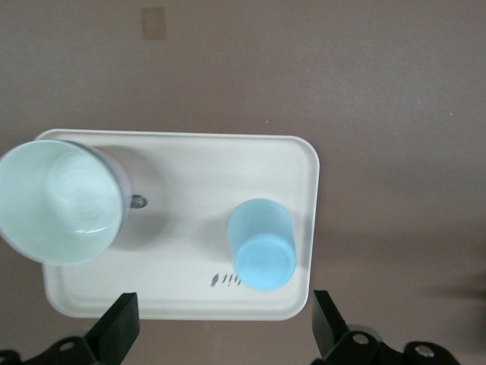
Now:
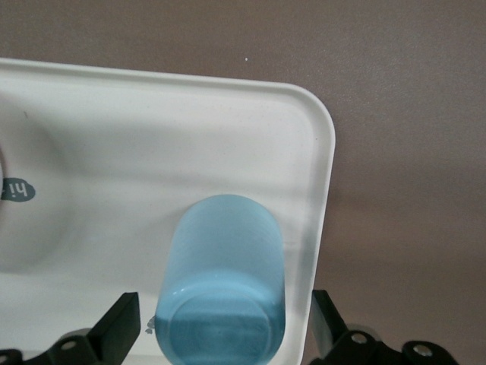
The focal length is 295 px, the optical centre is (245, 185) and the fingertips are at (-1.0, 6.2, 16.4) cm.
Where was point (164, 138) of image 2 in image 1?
[221, 168]
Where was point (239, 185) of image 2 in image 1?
[265, 192]
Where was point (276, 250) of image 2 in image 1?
[290, 225]
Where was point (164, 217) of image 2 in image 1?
[221, 213]
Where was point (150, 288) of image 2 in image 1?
[214, 256]
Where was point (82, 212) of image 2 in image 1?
[174, 213]
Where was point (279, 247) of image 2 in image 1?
[291, 225]
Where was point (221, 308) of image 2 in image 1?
[265, 250]
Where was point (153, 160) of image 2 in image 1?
[214, 181]
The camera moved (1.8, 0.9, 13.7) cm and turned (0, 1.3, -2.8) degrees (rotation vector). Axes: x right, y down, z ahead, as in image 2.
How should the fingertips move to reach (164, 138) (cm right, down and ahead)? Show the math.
Same point in image 1: (221, 168)
Lens distortion: small
With the camera's turn undone = (221, 168) rotated by (0, -1.3, 2.8) degrees = (215, 167)
Parallax in x = 215 − 164 = 51 px
Pixels from centre = 215 − 245 = -30 px
Depth = (focal length × move right − pixels from centre × move ahead) ÷ parallax = (295 × 1.8 − (-30) × 13.7) ÷ 51 = (531 − (-411)) ÷ 51 = 942 ÷ 51 = 18.5 cm
Right of the camera = (x − centre x) × depth ÷ focal length = (164 − 245) × 18.5 ÷ 295 = -5.1 cm
Down from the camera = (y − centre y) × depth ÷ focal length = (138 − 185) × 18.5 ÷ 295 = -2.9 cm
From the fingertips = (right, down, depth) − fingertips = (-5.1, -2.9, 18.5) − (-1.0, 6.2, 16.4) = (-4.1, -9.1, 2.1) cm
Between the fingers? no
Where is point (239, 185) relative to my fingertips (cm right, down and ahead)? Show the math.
Same point in image 1: (265, 192)
Lens distortion: small
With the camera's turn undone = (265, 192) rotated by (0, -1.3, 2.8) degrees = (258, 193)
Parallax in x = 258 − 239 = 19 px
Pixels from centre = 258 − 245 = 13 px
Depth = (focal length × move right − pixels from centre × move ahead) ÷ parallax = (295 × 1.8 − 13 × 13.7) ÷ 19 = (531 − 178.1) ÷ 19 = 352.9 ÷ 19 = 18.6 cm
Right of the camera = (x − centre x) × depth ÷ focal length = (239 − 245) × 18.6 ÷ 295 = -0.4 cm
Down from the camera = (y − centre y) × depth ÷ focal length = (185 − 185) × 18.6 ÷ 295 = 0.0 cm
From the fingertips = (right, down, depth) − fingertips = (-0.4, 0.0, 18.6) − (-1.0, 6.2, 16.4) = (0.6, -6.2, 2.2) cm
Between the fingers? no
